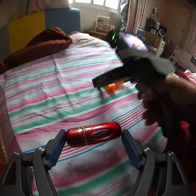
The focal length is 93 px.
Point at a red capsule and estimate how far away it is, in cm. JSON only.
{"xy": [94, 136], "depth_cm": 10.2}
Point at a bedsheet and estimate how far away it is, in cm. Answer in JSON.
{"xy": [53, 90], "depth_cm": 21.6}
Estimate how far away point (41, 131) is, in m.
0.146
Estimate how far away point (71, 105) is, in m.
0.193
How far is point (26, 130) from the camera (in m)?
0.140
